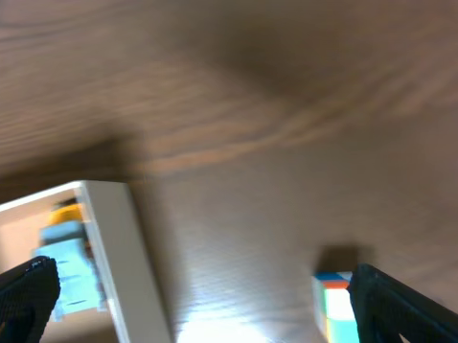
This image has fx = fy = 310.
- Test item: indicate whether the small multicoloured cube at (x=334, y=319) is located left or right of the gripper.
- Right.
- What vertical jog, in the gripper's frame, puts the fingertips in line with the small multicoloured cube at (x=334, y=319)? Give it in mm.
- 151 mm down.
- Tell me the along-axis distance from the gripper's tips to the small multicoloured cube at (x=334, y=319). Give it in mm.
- About 114 mm.
